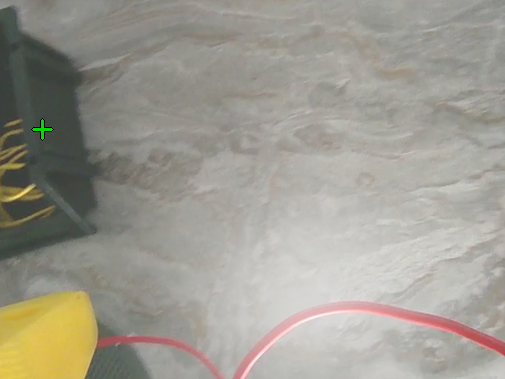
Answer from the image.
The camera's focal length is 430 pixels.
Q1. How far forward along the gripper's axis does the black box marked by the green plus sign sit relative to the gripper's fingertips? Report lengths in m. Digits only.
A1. 0.227

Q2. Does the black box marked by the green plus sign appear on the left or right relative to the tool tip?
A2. left

